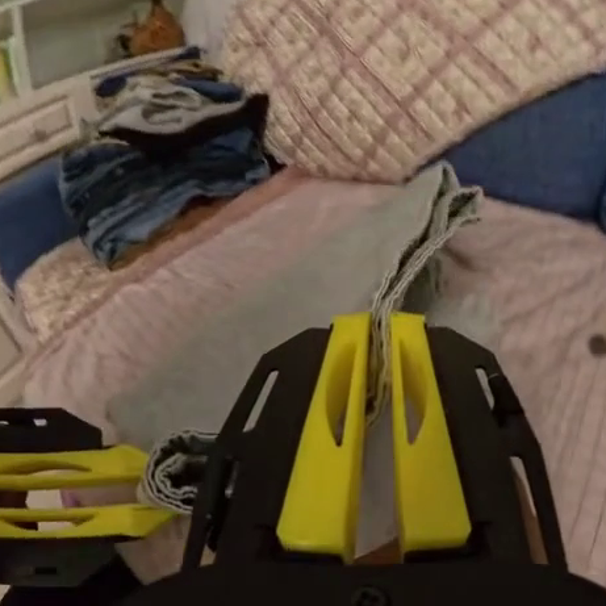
Of point <431, 577> and point <104, 329>, the one sitting further away is point <104, 329>.
Out of point <111, 309> and point <538, 385>, closest to the camera is point <538, 385>.
From the lens, point <204, 139> is about 894 millimetres away.
From where the picture was taken, point <293, 250> is about 676 millimetres away.
The estimated depth of point <489, 153> from the camera is 621 millimetres.
